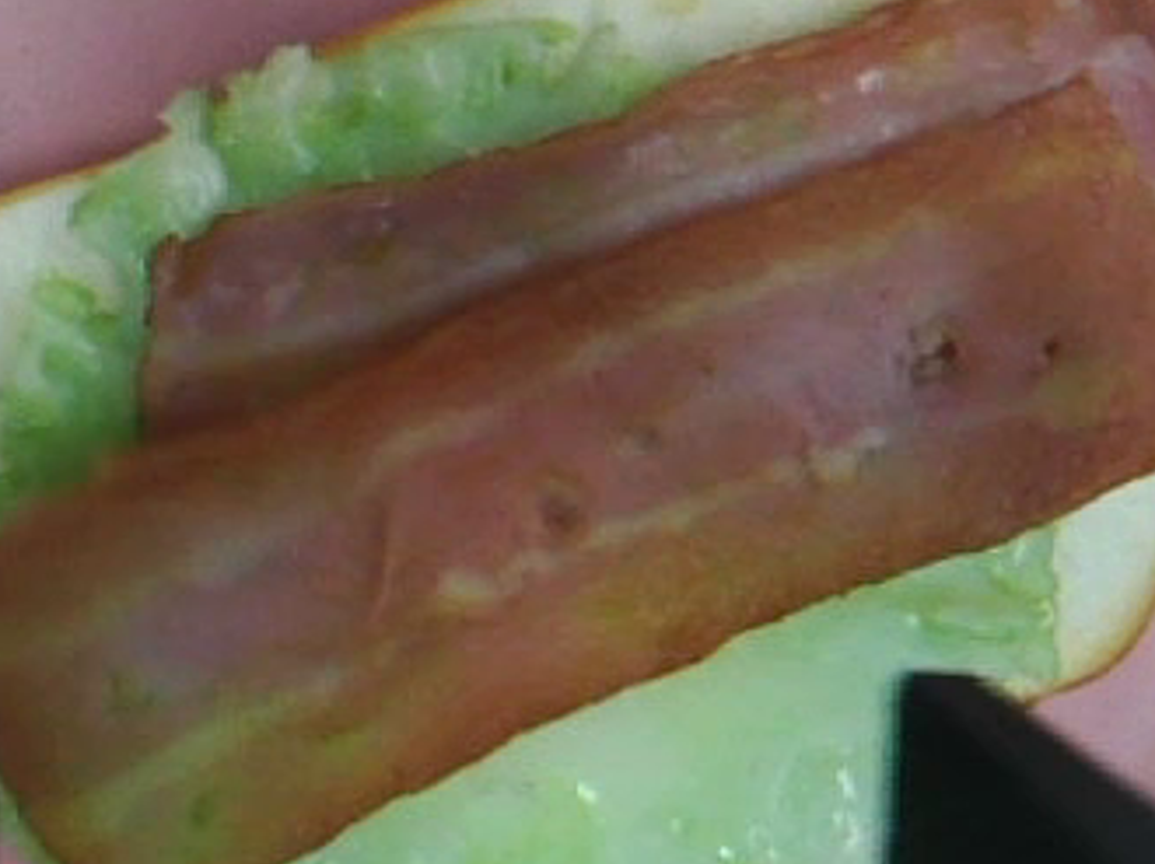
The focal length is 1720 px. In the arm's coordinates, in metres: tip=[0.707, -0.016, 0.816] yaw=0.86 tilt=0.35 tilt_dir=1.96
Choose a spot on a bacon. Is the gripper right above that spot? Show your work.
Bacon: at (838, 383)
Spot straight below the gripper: (342, 650)
Error right in the picture ≈ 0.050 m
Error up in the picture ≈ 0.026 m
Picture right, in the arm's axes = (cos(yaw), sin(yaw)) = (cos(0.86), sin(0.86)) = (0.652, 0.758)
Picture up, in the arm's axes = (-sin(yaw), cos(yaw)) = (-0.758, 0.652)
Move = error right × picture right + error up × picture up = 0.050 × (0.652, 0.758) + 0.026 × (-0.758, 0.652) = (0.013, 0.055) m
New position = tip + move = (0.707, -0.016) + (0.013, 0.055) = (0.720, 0.039) m
Length of the move = √(0.013² + 0.055²) = 0.057 m
Lined up (within 0.02 m)? 0.057 ≥ 0.02, so no
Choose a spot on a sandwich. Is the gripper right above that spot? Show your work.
Sandwich: at (442, 480)
Spot straight below the gripper: (342, 650)
Error right in the picture ≈ 0.010 m
Error up in the picture ≈ 0.016 m
Picture right, in the arm's axes = (cos(yaw), sin(yaw)) = (cos(0.86), sin(0.86)) = (0.652, 0.758)
Picture up, in the arm's axes = (-sin(yaw), cos(yaw)) = (-0.758, 0.652)
Move = error right × picture right + error up × picture up = 0.010 × (0.652, 0.758) + 0.016 × (-0.758, 0.652) = (-0.006, 0.018) m
New position = tip + move = (0.707, -0.016) + (-0.006, 0.018) = (0.701, 0.002) m
Length of the move = √((-0.006)² + 0.018²) = 0.019 m
Lined up (within 0.02 m)? 0.019 < 0.02, so yes
